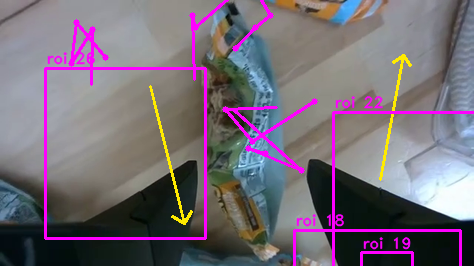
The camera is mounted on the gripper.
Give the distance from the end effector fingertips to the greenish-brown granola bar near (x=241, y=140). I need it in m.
approx. 0.017 m
